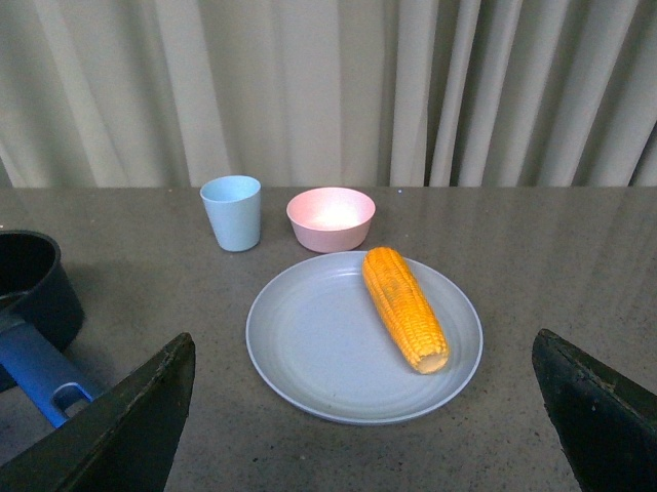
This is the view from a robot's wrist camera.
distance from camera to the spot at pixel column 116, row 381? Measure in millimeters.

378 mm

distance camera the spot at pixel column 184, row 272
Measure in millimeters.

519 mm

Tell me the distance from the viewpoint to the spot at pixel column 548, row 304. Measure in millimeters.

459 mm

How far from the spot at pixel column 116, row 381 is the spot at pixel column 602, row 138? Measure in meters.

0.791 m

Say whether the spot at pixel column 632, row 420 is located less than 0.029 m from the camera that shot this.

no

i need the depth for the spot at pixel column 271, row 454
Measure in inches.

12.5 in

